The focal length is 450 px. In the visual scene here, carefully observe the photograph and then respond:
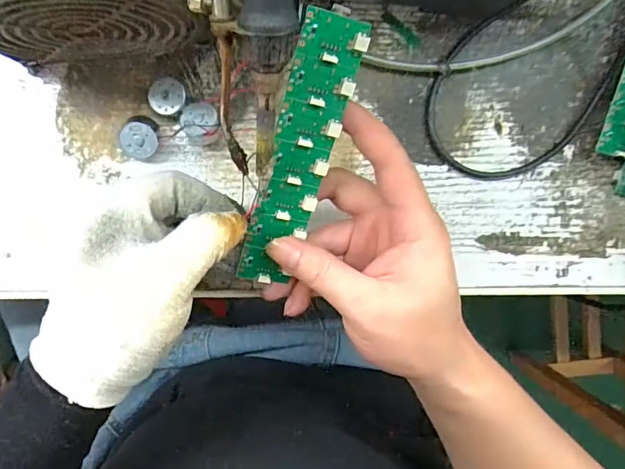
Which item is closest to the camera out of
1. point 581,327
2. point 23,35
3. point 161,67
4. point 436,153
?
point 23,35

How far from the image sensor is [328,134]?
22.3cm

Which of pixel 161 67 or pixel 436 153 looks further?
pixel 436 153

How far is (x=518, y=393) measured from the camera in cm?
29.1

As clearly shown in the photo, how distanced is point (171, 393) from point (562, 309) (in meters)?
0.843

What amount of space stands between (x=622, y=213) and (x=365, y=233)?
18.9 cm

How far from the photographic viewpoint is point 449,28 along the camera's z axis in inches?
11.85

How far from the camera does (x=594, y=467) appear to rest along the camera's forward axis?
1.028 feet

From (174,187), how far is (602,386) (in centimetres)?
107.8

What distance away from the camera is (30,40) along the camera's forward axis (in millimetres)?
219

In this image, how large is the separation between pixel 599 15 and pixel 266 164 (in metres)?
0.249

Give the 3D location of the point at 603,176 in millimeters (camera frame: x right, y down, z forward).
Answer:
(191, -39, 325)

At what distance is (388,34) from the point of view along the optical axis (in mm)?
298

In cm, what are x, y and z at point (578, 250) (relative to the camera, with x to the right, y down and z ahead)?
(17.7, 1.1, 32.8)

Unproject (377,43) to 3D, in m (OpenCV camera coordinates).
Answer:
(0.040, -0.123, 0.297)

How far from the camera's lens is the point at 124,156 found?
0.937ft

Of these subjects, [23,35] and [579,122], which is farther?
[579,122]

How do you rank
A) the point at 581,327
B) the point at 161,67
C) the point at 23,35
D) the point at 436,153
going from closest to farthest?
the point at 23,35 → the point at 161,67 → the point at 436,153 → the point at 581,327

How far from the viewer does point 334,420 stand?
372 mm

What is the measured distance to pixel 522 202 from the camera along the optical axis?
0.321m

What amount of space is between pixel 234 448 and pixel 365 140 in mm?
250

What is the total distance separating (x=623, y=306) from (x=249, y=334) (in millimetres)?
293

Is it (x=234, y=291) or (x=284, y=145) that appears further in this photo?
(x=234, y=291)
